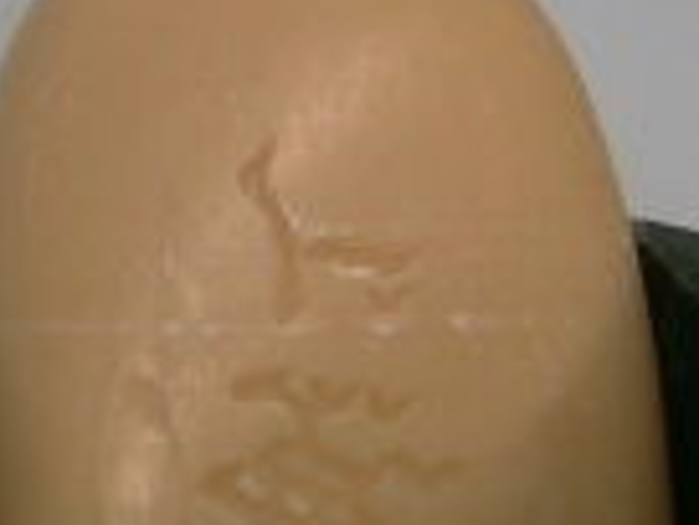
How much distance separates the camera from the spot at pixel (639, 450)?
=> 0.087 m
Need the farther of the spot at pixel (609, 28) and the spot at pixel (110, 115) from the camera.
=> the spot at pixel (609, 28)
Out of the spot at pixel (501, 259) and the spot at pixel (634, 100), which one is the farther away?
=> the spot at pixel (634, 100)
